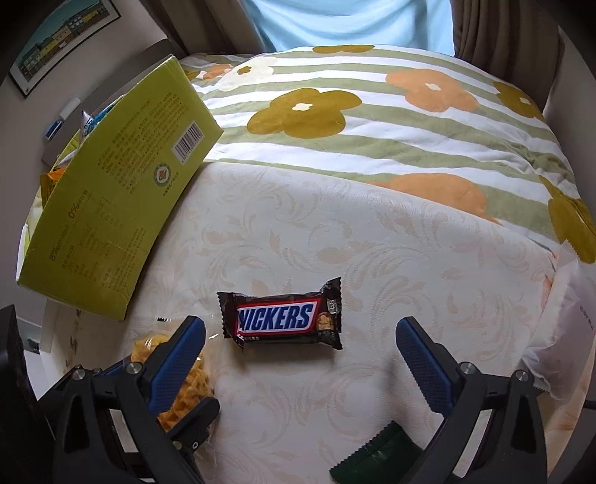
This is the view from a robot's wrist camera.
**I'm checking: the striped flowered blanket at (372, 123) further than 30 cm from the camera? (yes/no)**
Yes

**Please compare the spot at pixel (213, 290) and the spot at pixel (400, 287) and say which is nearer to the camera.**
The spot at pixel (400, 287)

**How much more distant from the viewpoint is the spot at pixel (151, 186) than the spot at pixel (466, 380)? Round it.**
11 cm

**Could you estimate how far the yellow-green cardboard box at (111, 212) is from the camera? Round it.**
13 cm

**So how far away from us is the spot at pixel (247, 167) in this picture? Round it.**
21 cm

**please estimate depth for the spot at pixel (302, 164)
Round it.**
41 cm

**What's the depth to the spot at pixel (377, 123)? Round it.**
43 cm

